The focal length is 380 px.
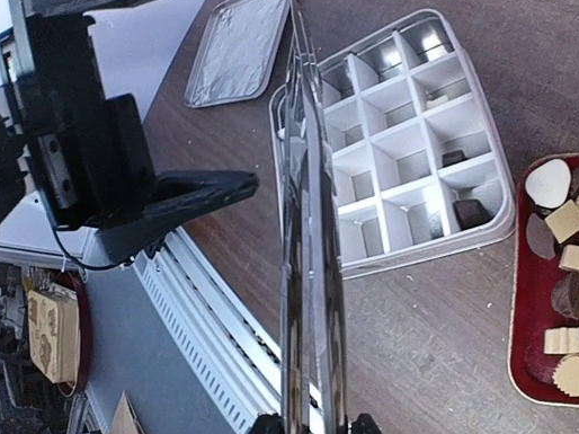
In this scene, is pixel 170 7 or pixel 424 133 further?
pixel 170 7

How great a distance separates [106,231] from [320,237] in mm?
110

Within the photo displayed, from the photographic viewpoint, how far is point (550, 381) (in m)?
0.201

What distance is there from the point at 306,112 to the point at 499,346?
22.9cm

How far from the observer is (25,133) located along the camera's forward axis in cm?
14.1

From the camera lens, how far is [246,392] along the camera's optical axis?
389 millimetres

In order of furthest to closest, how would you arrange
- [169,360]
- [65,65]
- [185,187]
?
[169,360], [185,187], [65,65]

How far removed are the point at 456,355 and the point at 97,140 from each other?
27.7 centimetres

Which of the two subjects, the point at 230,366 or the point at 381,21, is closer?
the point at 381,21

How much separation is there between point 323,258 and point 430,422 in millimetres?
246

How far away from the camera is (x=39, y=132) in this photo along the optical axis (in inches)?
5.59

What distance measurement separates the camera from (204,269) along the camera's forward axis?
475 millimetres

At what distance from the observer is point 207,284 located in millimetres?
465

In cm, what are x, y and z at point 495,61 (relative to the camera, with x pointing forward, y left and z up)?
(27.0, -17.1, 13.2)

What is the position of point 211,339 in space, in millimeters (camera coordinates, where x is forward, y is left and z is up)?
(440, 95, -148)

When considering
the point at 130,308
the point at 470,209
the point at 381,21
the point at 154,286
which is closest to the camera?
the point at 470,209

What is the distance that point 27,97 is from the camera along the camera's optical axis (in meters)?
0.132

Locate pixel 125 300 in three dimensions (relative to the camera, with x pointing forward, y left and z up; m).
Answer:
(0.614, 0.286, -0.143)

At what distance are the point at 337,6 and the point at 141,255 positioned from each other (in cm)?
46.9

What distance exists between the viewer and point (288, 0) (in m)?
0.450

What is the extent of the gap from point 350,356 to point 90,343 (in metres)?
0.629

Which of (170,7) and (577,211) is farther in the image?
(170,7)

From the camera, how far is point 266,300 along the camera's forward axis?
1.300ft
